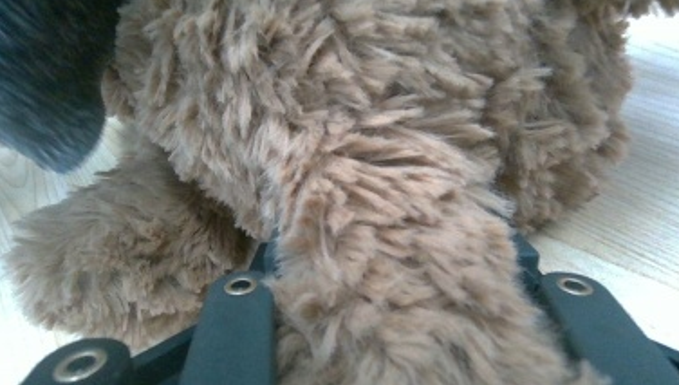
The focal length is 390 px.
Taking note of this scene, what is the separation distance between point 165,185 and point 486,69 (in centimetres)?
8.3

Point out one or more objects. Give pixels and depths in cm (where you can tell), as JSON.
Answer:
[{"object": "bear", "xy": [374, 118], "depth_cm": 7.2}, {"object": "dark grey garment", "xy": [29, 64]}]

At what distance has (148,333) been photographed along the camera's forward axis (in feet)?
0.335

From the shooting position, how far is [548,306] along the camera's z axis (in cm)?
6.6

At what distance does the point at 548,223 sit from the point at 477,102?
57 millimetres

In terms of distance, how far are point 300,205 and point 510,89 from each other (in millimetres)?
49

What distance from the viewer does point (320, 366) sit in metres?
0.058

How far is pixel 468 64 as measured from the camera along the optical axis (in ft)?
0.246

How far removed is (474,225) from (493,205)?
1.0 centimetres

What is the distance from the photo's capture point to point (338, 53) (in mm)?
70

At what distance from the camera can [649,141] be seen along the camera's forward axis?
128 millimetres

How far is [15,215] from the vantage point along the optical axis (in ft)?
0.755

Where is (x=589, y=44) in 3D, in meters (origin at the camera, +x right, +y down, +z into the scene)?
(0.055, -0.032, 0.084)

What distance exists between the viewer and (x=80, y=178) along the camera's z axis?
0.233 m

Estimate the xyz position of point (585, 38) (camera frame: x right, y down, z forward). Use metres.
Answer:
(0.054, -0.033, 0.084)

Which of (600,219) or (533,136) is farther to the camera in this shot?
(600,219)

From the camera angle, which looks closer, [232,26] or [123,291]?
[232,26]

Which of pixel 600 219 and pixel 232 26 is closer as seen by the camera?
pixel 232 26
